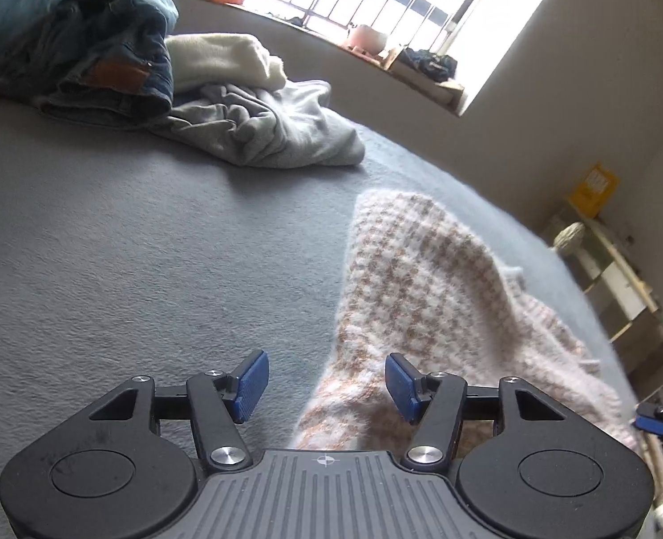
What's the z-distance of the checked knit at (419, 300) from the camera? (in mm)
It's about 183 millimeters away.
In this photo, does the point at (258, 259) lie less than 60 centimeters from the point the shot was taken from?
Yep.
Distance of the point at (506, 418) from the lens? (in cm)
Depth: 6.9 centimeters.
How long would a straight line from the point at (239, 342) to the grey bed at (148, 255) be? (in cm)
Around 8.5 centimeters, point to point.
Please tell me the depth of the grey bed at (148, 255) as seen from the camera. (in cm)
19.4 centimeters, roughly.
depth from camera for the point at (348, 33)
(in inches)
Approximately 57.0 inches.
